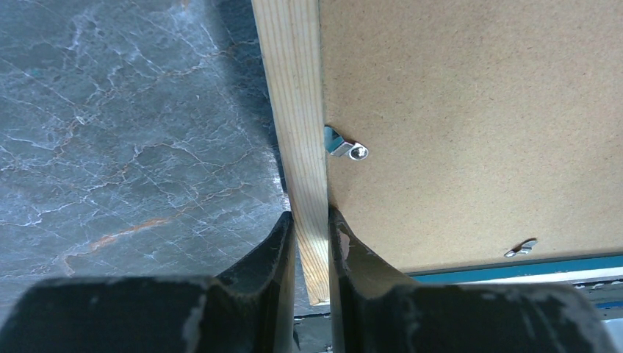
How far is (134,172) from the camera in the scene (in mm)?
132

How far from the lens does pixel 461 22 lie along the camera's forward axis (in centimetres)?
9.0

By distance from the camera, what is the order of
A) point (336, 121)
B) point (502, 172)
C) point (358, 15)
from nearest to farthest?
point (358, 15) → point (336, 121) → point (502, 172)

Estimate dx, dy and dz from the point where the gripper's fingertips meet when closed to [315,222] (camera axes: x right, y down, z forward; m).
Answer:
(0.001, 0.002, -0.007)

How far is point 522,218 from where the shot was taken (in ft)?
0.549

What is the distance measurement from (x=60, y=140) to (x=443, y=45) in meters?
0.137

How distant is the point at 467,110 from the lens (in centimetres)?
11.2

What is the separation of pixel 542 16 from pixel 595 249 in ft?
0.608

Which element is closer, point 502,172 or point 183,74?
point 183,74

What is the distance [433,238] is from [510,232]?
1.75 inches

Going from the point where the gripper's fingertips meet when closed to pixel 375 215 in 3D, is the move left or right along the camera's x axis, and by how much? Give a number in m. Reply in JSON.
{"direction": "right", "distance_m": 0.031}

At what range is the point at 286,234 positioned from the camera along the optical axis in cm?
11.2

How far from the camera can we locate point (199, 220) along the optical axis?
0.161 metres

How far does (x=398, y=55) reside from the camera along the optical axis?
96 millimetres

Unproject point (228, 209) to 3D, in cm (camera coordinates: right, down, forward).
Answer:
(-4.3, 1.6, 15.6)

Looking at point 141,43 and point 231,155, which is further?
point 231,155

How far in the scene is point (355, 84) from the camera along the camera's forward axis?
0.338 ft

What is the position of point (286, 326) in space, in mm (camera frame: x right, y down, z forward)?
(-8, 38, 81)

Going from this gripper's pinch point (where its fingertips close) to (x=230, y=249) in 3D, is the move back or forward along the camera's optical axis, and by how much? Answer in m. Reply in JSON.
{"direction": "forward", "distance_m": 0.036}

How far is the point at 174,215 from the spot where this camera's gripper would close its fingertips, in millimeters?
69

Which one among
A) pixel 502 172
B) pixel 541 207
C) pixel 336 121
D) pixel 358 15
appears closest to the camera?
pixel 358 15

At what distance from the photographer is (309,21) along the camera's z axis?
0.280 feet

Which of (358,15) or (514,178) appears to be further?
(514,178)

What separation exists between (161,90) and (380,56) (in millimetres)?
71

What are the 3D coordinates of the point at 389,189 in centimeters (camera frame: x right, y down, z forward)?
(3.2, 0.5, 14.2)
